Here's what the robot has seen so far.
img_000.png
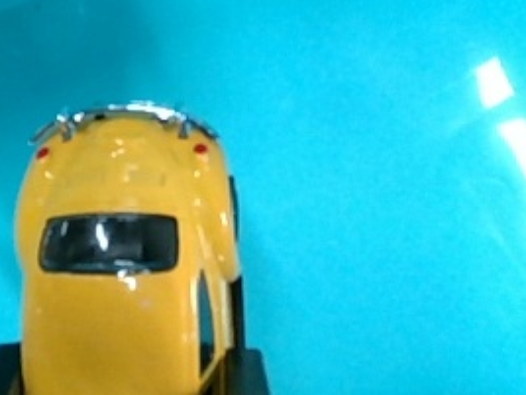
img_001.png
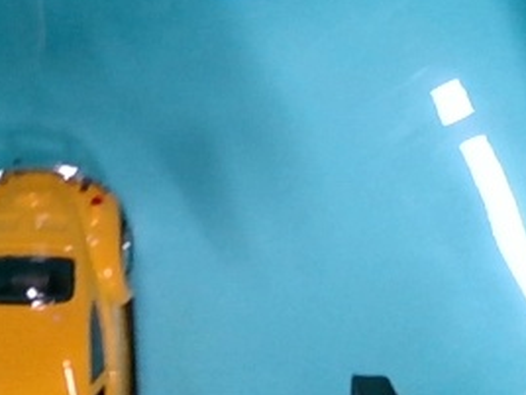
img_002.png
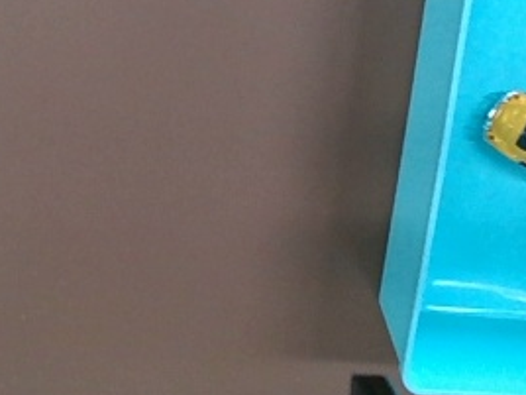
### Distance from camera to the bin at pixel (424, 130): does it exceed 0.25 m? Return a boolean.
true

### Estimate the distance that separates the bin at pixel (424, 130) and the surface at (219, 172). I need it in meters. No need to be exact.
0.15

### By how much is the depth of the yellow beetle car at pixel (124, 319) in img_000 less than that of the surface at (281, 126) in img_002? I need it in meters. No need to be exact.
0.41

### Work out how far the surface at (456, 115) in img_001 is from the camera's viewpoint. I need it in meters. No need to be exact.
0.21

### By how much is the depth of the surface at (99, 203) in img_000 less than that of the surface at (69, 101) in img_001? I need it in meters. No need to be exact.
0.06

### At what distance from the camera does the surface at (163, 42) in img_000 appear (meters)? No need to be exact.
0.22

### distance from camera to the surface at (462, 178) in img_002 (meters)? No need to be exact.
0.57

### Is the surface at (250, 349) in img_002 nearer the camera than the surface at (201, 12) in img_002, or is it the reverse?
surface at (201, 12) in img_002

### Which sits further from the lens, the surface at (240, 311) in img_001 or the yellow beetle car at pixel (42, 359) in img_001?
surface at (240, 311) in img_001

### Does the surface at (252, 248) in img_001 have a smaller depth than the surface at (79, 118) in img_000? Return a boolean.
false

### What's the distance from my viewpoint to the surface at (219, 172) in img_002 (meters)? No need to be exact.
0.55

